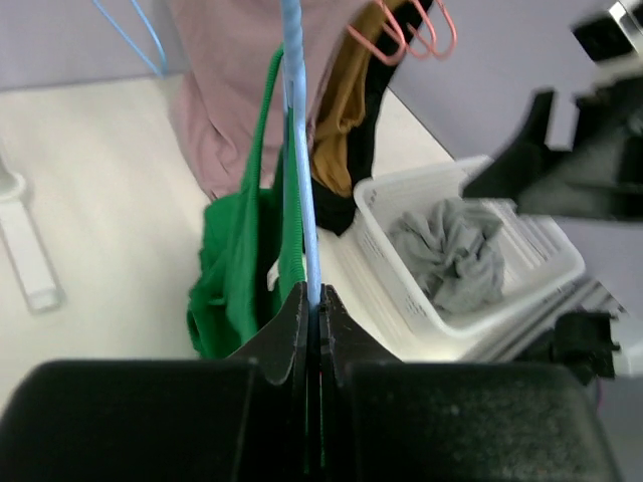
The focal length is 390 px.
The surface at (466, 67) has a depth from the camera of 86 cm.
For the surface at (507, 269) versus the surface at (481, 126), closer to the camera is the surface at (507, 269).
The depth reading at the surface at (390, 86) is 104 cm.
